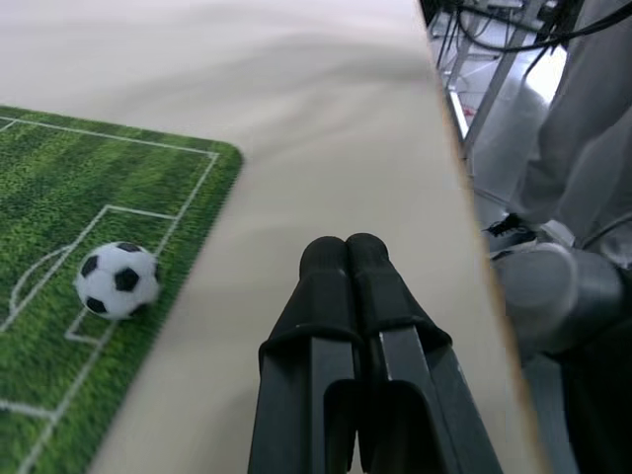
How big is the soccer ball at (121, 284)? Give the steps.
Real size ≈ 2.3 cm
Edges: (98, 248), (138, 310)
Size in the image = sqrt((138 - 98)^2 + (310 - 248)^2) = 74 px
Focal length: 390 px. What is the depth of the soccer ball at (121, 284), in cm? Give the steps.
Depth = focal length * real size / size in the image = 390 * 2.3 / 74 = 12.1 cm
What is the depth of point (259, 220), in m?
0.157
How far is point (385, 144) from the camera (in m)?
0.208
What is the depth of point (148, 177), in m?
0.172
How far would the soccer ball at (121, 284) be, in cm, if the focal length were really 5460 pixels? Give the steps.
Depth = focal length * real size / size in the image = 5460 * 2.3 / 74 = 169.7 cm
